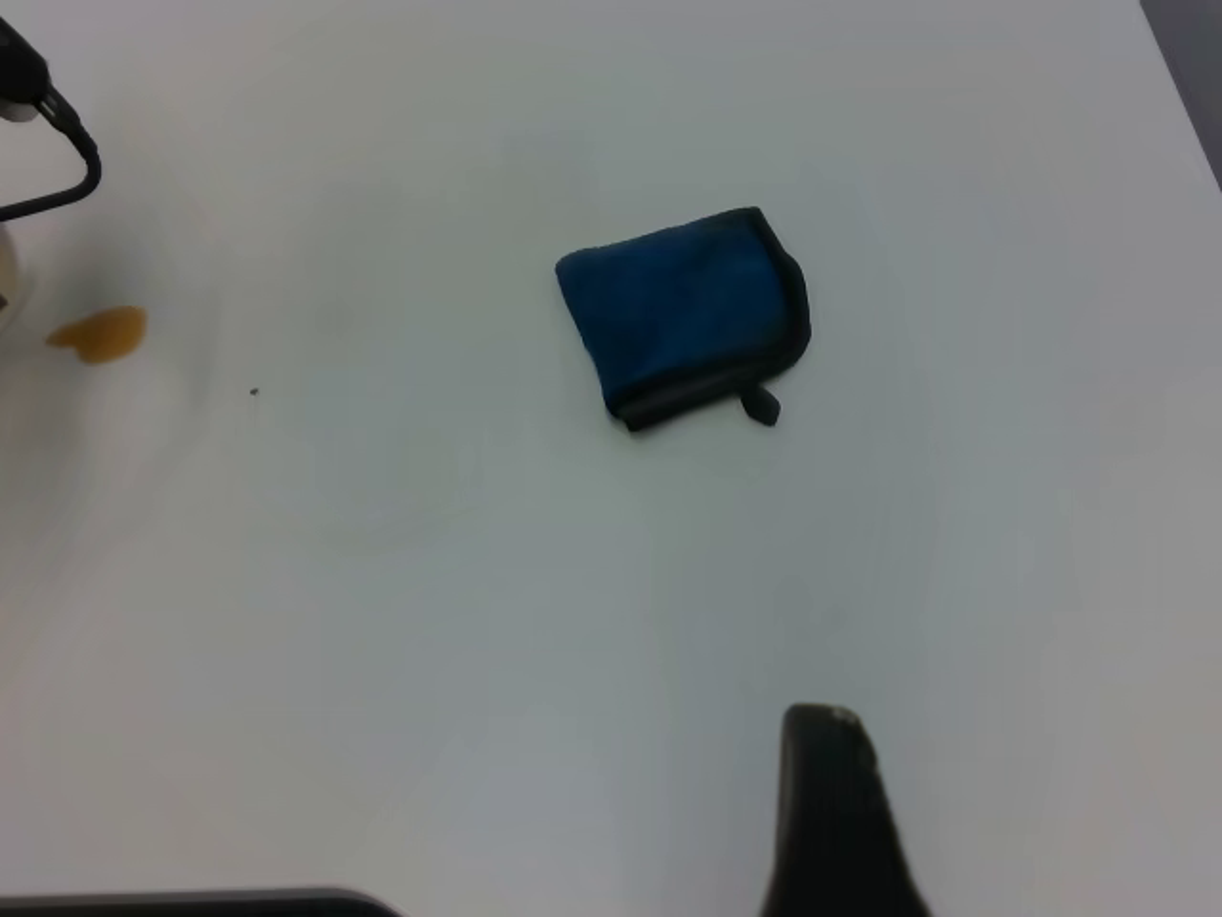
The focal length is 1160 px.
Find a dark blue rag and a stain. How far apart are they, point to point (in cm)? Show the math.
Dark blue rag: at (690, 314), depth ~ 57.2 cm
Stain: at (107, 335), depth ~ 60.5 cm
Offset across the image ~ 29.9 cm
Depth offset = 60.5 - 57.2 = 3.3 cm
Straight-line distance = sqrt(offset across the image**2 + depth offset**2) = sqrt(29.9**2 + 3.3**2) = 30.1 cm
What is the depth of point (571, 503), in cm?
53.8
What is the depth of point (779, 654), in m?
0.494
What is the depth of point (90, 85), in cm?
71.0
